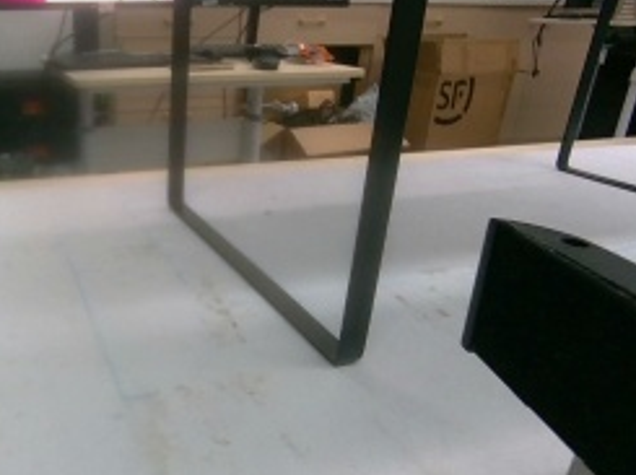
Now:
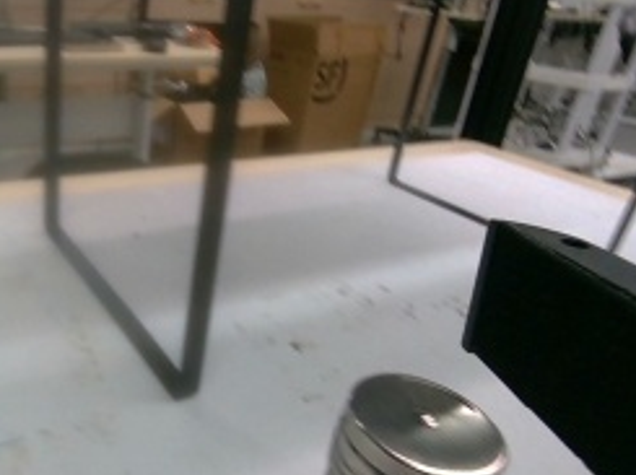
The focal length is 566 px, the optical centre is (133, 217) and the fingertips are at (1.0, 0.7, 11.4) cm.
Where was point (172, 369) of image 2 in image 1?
[327, 335]
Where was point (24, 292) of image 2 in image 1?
[150, 258]
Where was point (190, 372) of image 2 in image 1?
[353, 338]
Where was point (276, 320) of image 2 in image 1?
[444, 293]
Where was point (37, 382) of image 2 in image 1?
[170, 340]
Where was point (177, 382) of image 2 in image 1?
[335, 348]
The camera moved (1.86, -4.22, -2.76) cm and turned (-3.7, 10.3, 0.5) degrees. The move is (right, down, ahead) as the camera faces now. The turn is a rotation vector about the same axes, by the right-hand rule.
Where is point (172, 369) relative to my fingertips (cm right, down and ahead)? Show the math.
Same point in image 1: (327, 335)
Lens distortion: small
Corrected for the turn = (327, 335) rotated by (3.7, -10.3, -0.5) degrees = (218, 292)
Shift in y = 292 − 369 = -77 px
Pixels from centre = 292 − 217 = 75 px
Depth = (focal length × move down − pixels from centre × move ahead) / shift = (566 × (-4.22) − 75 × (-2.76)) / (-77) = (-2388.52 − (-207)) / (-77) = -2181.52 / (-77) = 28.3 cm
Right of the camera = (x − centre x) × depth / focal length = (172 − 133) × 28.3 / 566 = 2.0 cm
Down from the camera = (y − centre y) × depth / focal length = (369 − 217) × 28.3 / 566 = 7.6 cm
From the fingertips = (right, down, depth) − fingertips = (2.0, 7.6, 28.3) − (1.0, 0.7, 11.4) = (1.0, 6.9, 16.9) cm
Between the fingers? no
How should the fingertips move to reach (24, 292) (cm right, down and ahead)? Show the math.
Same point in image 1: (150, 258)
Lens distortion: small
Corrected for the turn = (150, 258) rotated by (3.7, -10.3, -0.5) degrees = (48, 222)
Shift in y = 222 − 292 = -70 px
Pixels from centre = 222 − 217 = 5 px
Depth = (focal length × move down − pixels from centre × move ahead) / shift = (566 × (-4.22) − 5 × (-2.76)) / (-70) = (-2388.52 − (-13.8)) / (-70) = -2374.72 / (-70) = 33.9 cm
Right of the camera = (x − centre x) × depth / focal length = (24 − 133) × 33.9 / 566 = -6.5 cm
Down from the camera = (y − centre y) × depth / focal length = (292 − 217) × 33.9 / 566 = 4.5 cm
From the fingertips = (right, down, depth) − fingertips = (-6.5, 4.5, 33.9) − (1.0, 0.7, 11.4) = (-7.5, 3.8, 22.5) cm
Between the fingers? no
